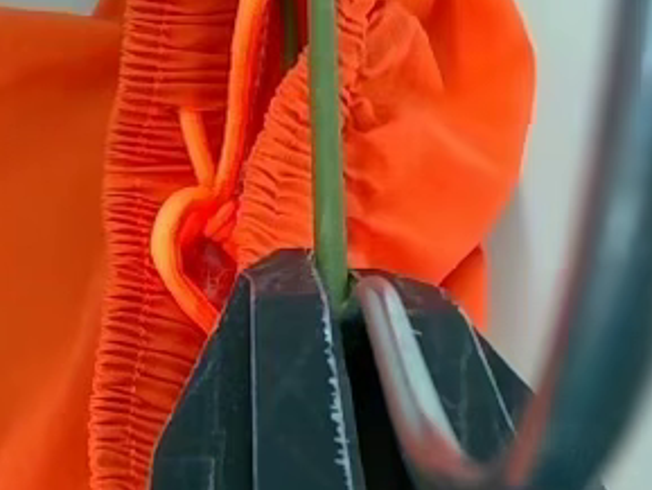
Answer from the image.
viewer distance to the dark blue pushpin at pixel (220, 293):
not in the image
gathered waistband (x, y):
(238, 143)
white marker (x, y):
white marker not found
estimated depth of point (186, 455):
6.5 centimeters
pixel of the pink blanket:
not found
